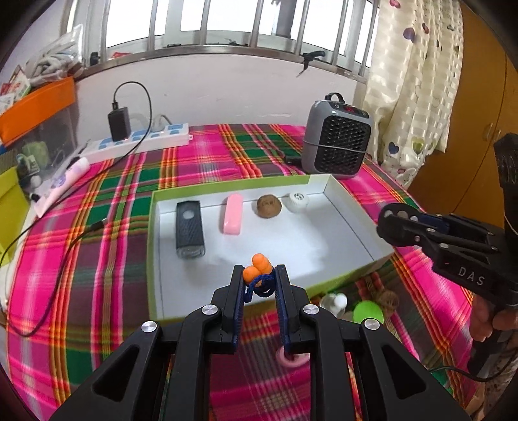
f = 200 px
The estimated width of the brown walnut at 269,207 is 3.0 centimetres.
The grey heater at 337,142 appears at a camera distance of 27.5 centimetres.
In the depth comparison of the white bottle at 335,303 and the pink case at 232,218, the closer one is the white bottle.
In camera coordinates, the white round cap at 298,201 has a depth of 24.1 centimetres.
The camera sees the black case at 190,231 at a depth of 18.3 centimetres.
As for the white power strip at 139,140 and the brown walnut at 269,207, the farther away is the white power strip.
